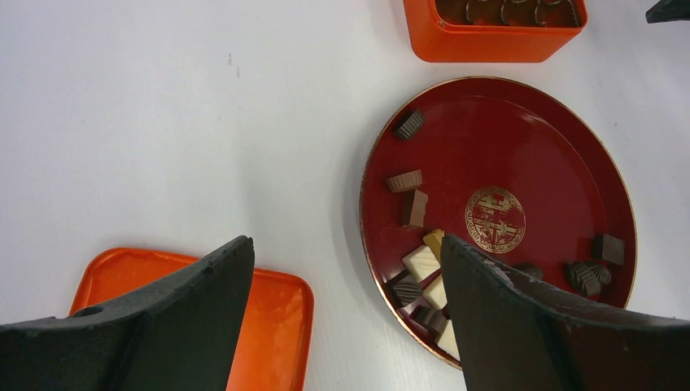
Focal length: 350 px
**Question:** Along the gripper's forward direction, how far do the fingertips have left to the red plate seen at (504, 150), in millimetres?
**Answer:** Close to 203 mm.

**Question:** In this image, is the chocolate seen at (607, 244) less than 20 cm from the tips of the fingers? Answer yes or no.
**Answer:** no

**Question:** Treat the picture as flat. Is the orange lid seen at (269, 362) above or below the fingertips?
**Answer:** The orange lid seen at (269, 362) appears below the fingertips in the picture.

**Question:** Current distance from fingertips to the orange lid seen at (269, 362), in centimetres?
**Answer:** 20.0 cm from the fingertips.

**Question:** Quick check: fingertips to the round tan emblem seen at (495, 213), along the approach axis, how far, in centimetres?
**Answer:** 13.7 cm forward.

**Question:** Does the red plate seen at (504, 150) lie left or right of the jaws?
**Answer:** Right, judging by the image.

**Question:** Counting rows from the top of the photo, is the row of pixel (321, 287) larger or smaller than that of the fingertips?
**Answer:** The row number is larger for pixel (321, 287).

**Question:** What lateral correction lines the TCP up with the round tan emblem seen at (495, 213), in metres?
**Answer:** Estimate: 0.153 m to the right.

